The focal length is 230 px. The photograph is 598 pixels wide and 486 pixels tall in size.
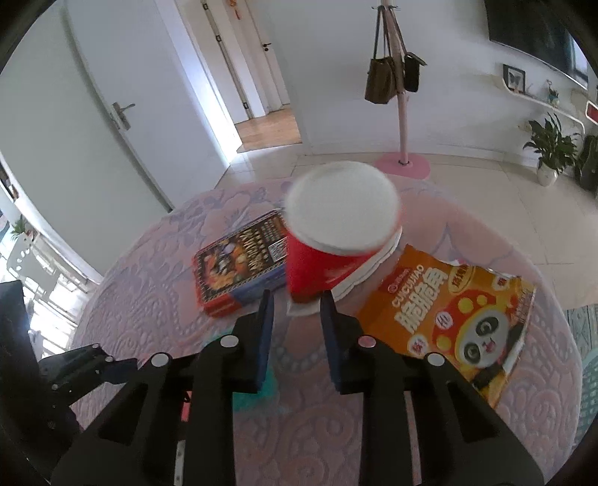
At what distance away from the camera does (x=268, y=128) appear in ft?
7.792

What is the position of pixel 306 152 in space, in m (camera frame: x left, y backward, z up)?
(-0.065, -1.672, 0.693)

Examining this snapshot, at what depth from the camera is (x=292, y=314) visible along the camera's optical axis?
15.0cm

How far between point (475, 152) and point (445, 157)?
25.8 cm

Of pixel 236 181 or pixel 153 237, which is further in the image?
pixel 236 181

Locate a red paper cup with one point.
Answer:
[329,239]

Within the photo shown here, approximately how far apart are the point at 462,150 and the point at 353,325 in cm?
174.1

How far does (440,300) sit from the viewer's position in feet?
0.385

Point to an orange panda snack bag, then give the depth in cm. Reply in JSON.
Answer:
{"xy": [455, 314], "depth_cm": 10.8}

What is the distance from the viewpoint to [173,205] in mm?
1403

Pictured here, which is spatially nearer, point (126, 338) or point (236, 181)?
point (126, 338)

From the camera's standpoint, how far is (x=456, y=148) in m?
1.233

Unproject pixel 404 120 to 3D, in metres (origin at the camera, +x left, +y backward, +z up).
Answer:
(-0.598, -1.061, 0.684)

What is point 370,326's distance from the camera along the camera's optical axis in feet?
0.413

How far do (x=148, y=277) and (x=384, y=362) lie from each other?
0.249 meters

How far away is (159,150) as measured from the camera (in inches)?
47.38

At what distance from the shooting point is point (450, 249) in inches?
5.48

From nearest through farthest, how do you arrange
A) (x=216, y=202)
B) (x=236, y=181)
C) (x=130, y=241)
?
(x=216, y=202)
(x=130, y=241)
(x=236, y=181)

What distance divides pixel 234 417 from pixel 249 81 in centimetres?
317.1
